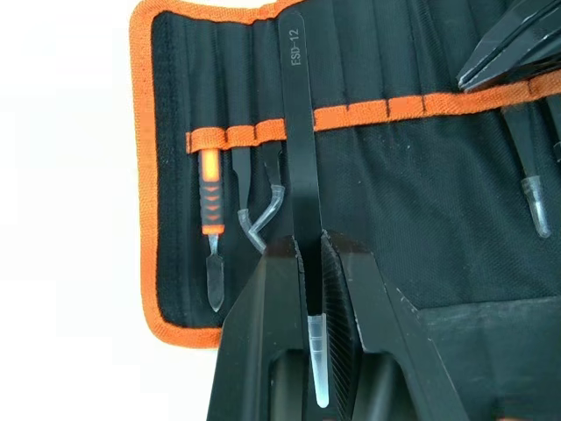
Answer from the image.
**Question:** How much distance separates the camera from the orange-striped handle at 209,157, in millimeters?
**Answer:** 161 mm

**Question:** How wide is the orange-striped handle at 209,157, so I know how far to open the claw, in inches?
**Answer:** 0.4 in

